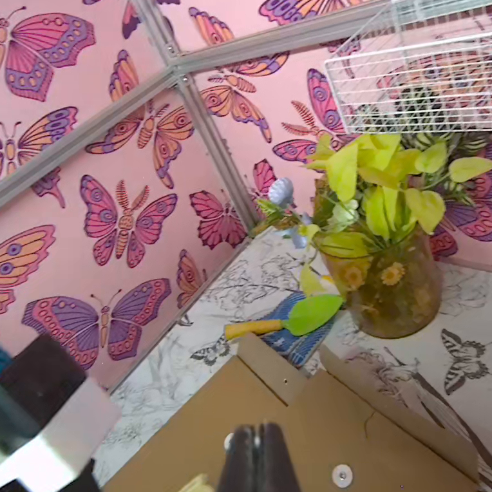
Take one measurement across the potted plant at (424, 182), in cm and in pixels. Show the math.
Physical span ≈ 25.7 cm
Endpoints: (330, 275), (475, 132)
Span in pixels = √((475 - 330)² + (275 - 132)²) = 204 px
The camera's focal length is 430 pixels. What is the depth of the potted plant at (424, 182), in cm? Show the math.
Depth = focal length · physical span / span in pixels = 430 · 25.7 / 204 = 54.2 cm
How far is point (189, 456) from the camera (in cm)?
63.7
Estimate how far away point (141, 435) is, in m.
0.711
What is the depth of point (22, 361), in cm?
16.2
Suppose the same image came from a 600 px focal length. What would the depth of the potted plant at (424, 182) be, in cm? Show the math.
Depth = focal length · physical span / span in pixels = 600 · 25.7 / 204 = 75.6 cm
